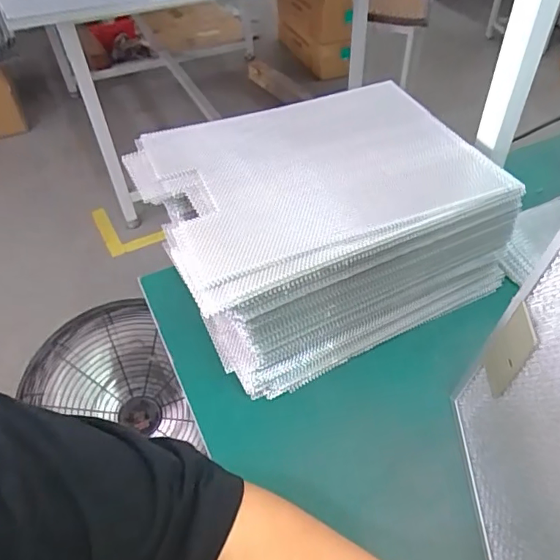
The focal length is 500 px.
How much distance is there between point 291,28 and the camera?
2.563m

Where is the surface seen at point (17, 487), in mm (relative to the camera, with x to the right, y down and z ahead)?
(-122, 97, 245)

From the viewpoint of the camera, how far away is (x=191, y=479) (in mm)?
316

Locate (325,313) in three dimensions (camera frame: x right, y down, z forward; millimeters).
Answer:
(45, 33, 491)

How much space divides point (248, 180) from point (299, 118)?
136mm

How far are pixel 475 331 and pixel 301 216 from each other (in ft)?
0.810

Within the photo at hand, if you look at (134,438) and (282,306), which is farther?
(282,306)

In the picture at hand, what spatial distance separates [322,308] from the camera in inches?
19.01

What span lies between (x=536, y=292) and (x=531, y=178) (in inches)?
16.90

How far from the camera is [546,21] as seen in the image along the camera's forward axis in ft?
1.596

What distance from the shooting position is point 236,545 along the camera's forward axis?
0.298m

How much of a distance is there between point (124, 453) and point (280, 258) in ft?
0.672

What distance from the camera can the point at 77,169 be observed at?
2.019 m

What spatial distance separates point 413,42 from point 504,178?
1556mm

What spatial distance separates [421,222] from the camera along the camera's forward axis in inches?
18.83

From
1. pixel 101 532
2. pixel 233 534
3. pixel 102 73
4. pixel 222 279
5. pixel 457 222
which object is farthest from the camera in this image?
pixel 102 73

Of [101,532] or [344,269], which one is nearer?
[101,532]

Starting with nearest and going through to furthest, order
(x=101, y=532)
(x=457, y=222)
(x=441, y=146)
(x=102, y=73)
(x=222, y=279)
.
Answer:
(x=101, y=532), (x=222, y=279), (x=457, y=222), (x=441, y=146), (x=102, y=73)

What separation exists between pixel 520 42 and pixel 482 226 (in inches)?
8.35

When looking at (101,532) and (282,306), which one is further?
(282,306)

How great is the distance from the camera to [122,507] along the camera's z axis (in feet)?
0.926

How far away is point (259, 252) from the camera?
44.8 cm

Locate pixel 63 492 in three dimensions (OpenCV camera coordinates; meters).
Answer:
(-0.107, 0.105, 0.258)
